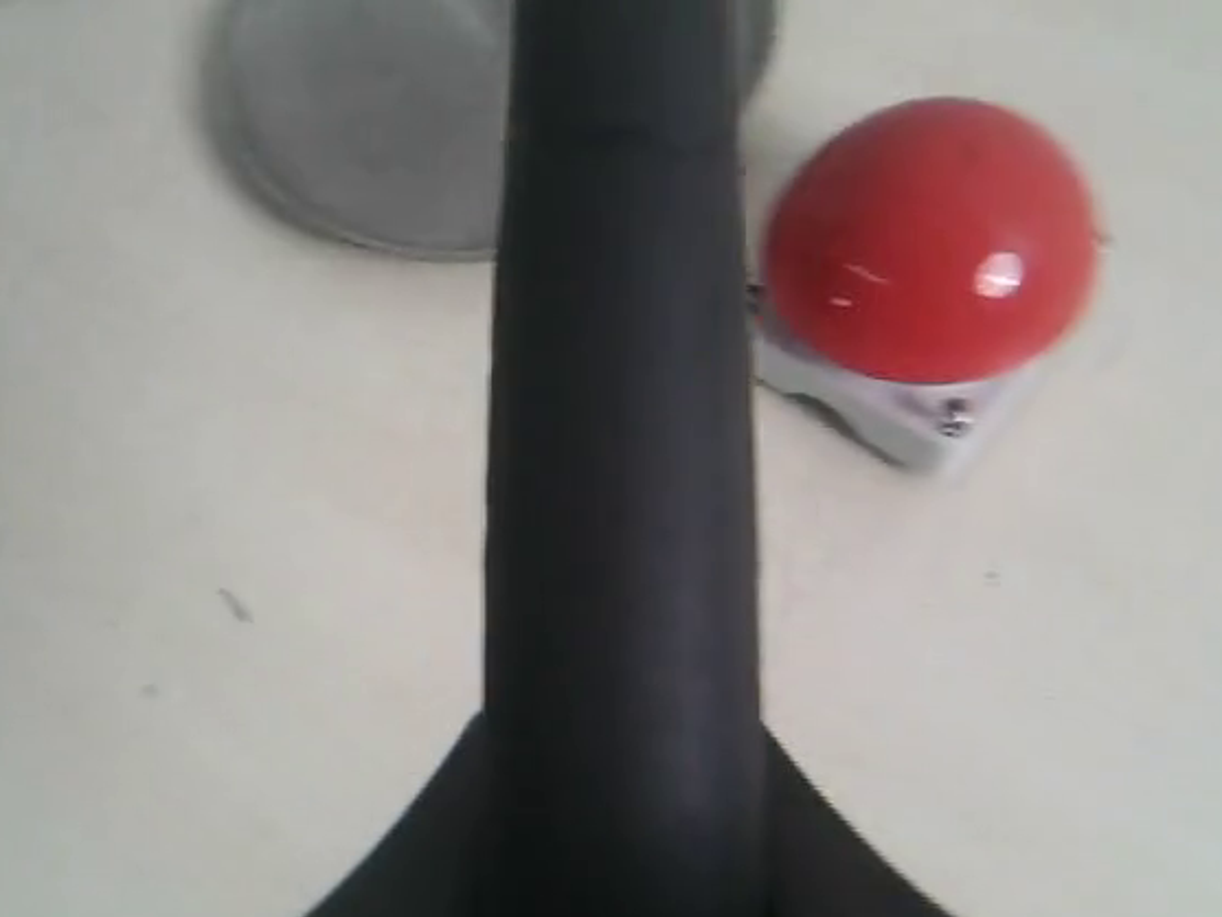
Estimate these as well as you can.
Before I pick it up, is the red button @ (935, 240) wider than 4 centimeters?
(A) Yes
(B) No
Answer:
(A)
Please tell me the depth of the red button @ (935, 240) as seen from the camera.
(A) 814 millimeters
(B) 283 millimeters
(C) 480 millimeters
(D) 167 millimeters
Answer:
(B)
